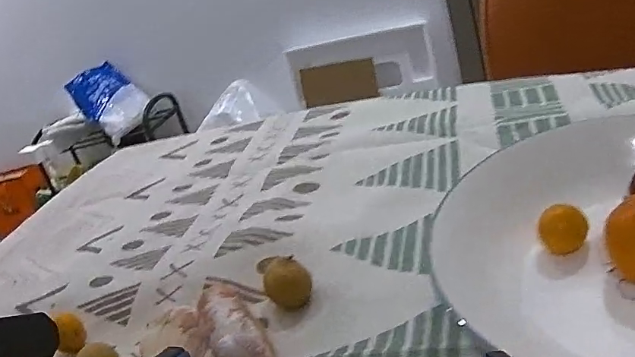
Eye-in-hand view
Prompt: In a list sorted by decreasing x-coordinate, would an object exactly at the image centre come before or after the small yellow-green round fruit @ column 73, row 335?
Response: before

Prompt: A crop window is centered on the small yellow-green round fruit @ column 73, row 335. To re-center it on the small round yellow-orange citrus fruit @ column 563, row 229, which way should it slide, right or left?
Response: right

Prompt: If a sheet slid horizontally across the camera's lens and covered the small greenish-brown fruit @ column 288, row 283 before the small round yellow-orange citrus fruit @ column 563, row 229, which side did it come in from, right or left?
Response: left

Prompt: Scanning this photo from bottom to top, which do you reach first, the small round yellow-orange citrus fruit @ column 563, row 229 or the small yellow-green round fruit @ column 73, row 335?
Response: the small yellow-green round fruit

